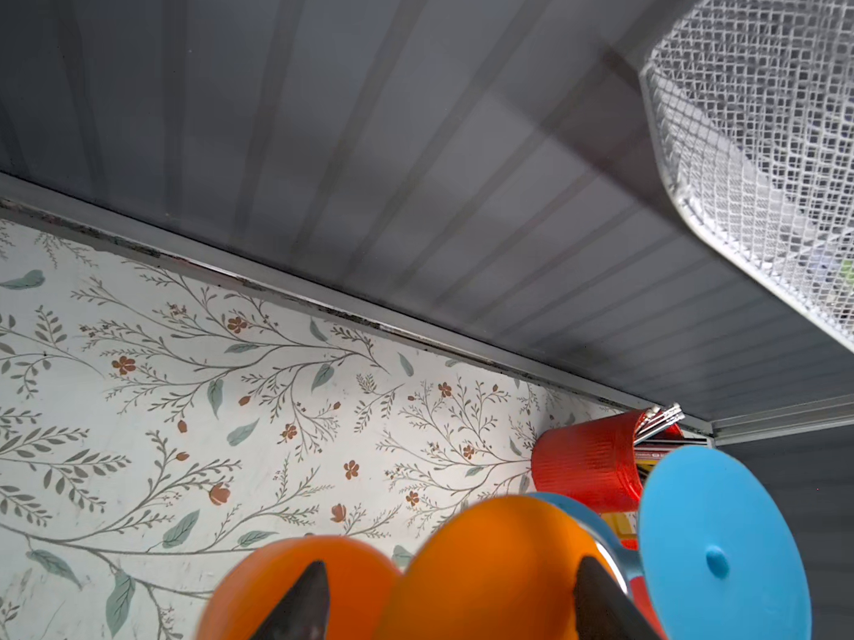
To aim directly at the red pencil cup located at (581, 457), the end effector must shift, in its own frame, down.
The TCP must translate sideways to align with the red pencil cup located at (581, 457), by 15.8 cm to the right.
